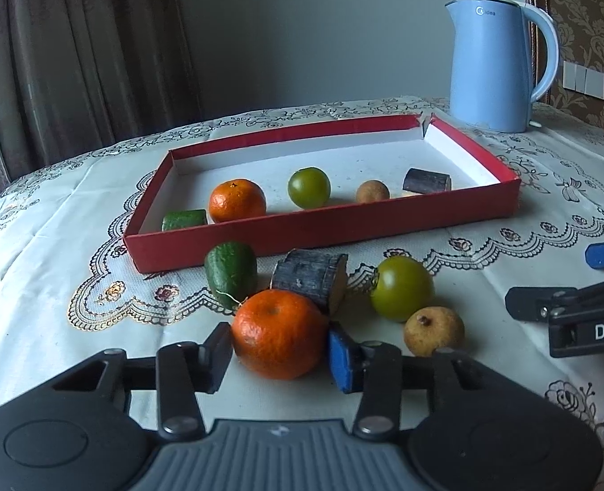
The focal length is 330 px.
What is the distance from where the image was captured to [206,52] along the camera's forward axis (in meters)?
1.10

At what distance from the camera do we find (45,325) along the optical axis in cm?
18.5

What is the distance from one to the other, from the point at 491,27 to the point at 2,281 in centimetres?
71.9

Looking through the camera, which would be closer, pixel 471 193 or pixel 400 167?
pixel 471 193

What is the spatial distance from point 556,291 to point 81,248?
362 millimetres

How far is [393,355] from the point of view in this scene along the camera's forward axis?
0.305 feet

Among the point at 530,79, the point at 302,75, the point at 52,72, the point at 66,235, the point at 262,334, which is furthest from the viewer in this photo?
the point at 302,75

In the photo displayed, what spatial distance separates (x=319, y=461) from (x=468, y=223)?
24.2 cm

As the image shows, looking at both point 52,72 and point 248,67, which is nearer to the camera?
point 52,72

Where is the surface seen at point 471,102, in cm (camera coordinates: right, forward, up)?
(28.3, 46.3, 23.5)

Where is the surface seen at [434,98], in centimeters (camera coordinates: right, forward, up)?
(28.6, 62.4, 31.1)

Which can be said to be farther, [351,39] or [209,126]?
[351,39]

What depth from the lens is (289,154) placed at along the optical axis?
0.38 m

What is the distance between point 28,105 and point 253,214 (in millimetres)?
726

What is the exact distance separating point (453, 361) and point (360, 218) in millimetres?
145

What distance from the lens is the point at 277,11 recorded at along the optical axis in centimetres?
97.0

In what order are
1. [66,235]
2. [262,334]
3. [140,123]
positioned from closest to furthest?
1. [262,334]
2. [66,235]
3. [140,123]

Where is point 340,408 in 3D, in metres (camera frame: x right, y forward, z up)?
(0.018, 0.138, -0.073)

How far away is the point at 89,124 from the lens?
733 mm

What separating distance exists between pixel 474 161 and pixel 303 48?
0.97 meters

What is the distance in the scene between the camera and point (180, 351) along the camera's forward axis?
0.09m

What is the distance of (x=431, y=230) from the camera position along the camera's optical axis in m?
0.24

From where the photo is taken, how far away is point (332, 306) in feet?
0.57
